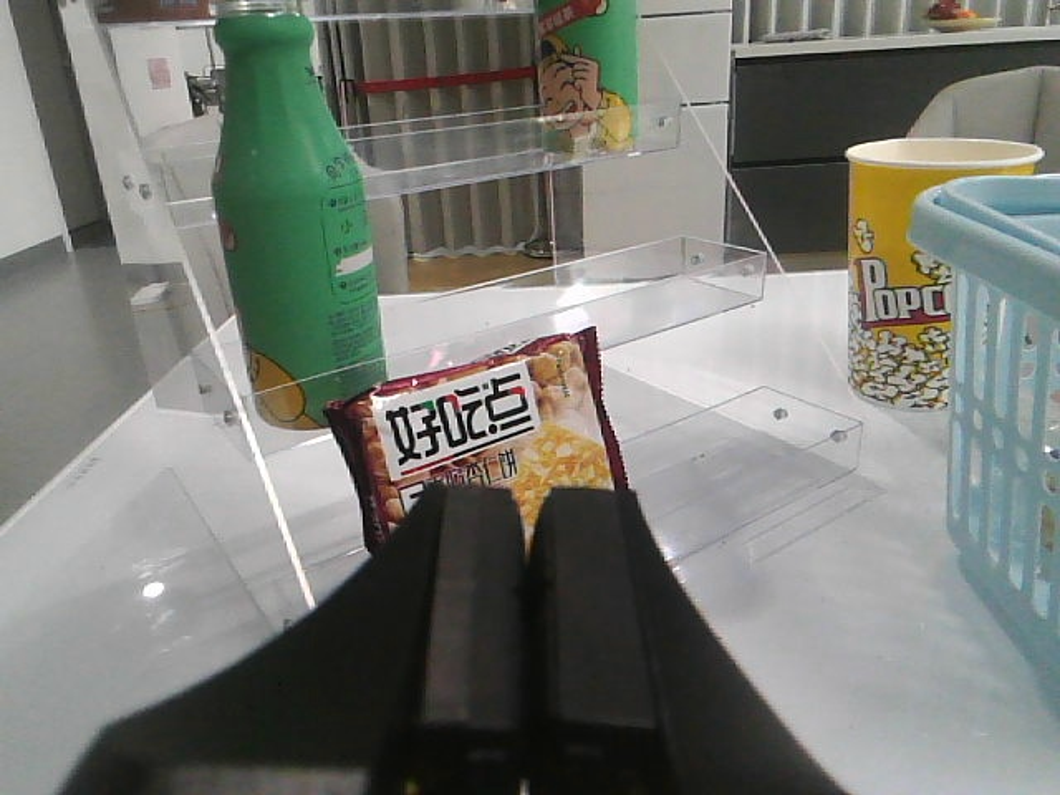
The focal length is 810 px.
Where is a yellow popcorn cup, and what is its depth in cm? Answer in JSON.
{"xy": [900, 289], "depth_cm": 55.7}
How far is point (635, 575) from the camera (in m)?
0.09
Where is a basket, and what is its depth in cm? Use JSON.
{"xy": [991, 227], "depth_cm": 32.1}
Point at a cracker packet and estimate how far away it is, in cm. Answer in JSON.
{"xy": [514, 421], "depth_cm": 38.0}
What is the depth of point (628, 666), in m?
0.08
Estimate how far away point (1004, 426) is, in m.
0.35
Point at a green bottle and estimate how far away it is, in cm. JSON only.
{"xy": [289, 186], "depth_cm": 34.4}
